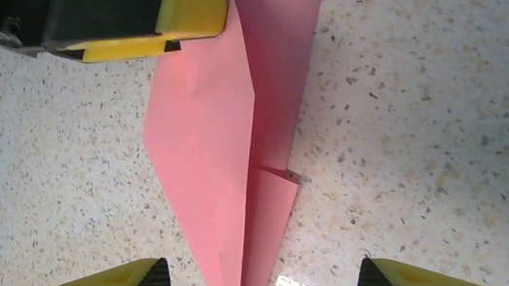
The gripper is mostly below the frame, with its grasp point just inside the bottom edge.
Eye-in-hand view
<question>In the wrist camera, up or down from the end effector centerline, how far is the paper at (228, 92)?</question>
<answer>up: 1.4 cm</answer>
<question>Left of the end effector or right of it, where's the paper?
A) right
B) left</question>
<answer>B)</answer>
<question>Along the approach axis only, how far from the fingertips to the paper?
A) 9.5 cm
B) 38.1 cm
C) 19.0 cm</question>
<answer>A)</answer>
